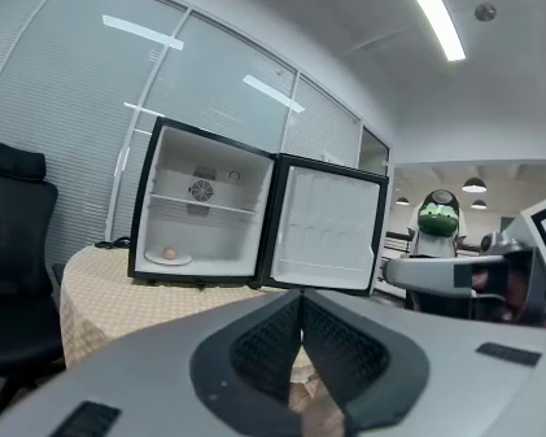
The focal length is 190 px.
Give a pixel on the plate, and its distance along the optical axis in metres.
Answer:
[180,259], 0.631 metres

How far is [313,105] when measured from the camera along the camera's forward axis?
67.41 inches

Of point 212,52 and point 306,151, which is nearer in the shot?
point 212,52

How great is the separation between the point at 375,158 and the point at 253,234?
265.3 centimetres

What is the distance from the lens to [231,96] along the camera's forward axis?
128.9 centimetres

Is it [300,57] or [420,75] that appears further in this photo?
[420,75]

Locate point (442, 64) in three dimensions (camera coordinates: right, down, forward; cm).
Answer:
(241.5, -218.6, 166.9)

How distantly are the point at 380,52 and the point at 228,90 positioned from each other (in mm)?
2378

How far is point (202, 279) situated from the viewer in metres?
0.605

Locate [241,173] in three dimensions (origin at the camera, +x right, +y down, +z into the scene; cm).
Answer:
(-13.7, -19.6, 83.2)

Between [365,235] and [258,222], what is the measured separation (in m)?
0.377

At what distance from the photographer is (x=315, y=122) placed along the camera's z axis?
1.760 m

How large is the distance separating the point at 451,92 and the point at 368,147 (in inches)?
66.74

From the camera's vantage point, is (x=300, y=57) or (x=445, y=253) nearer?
(x=445, y=253)

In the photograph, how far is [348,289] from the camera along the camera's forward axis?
2.019 ft

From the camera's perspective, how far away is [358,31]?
1767mm

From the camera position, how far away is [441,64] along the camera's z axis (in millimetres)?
1682

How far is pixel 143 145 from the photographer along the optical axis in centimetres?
106.2
